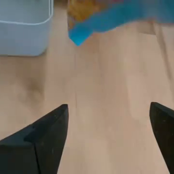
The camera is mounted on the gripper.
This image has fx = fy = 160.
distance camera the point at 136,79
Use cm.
28.7

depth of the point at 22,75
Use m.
0.240

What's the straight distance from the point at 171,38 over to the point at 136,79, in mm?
156

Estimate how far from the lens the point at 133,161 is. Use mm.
230

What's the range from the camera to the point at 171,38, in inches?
13.9

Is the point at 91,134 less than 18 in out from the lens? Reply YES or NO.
YES

